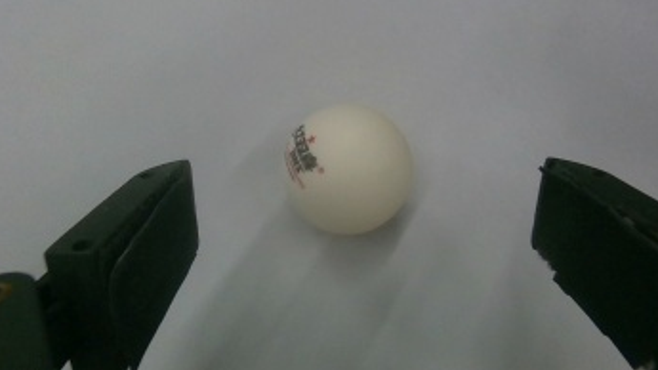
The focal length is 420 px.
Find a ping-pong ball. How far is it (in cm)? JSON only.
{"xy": [348, 153], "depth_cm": 11.3}
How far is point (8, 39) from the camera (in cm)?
17.4
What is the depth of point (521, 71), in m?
0.192
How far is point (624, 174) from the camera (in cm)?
16.4
